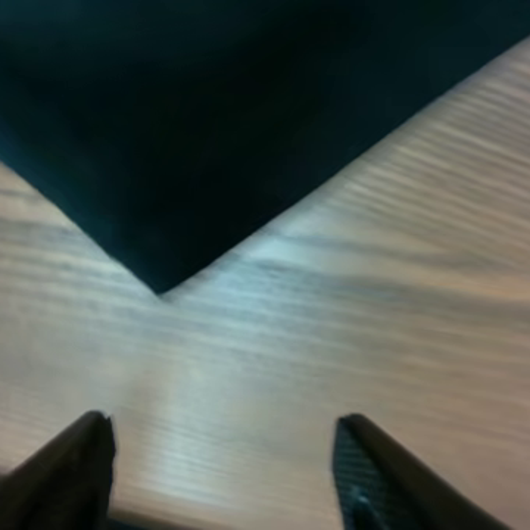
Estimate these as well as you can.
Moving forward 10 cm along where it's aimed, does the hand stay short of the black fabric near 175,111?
no

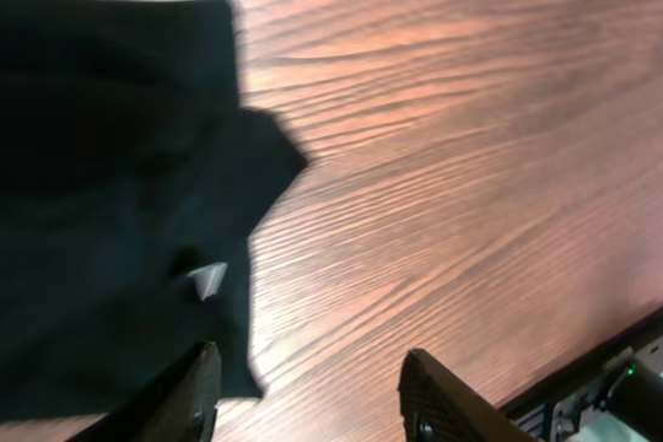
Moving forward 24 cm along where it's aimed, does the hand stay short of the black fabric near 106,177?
no

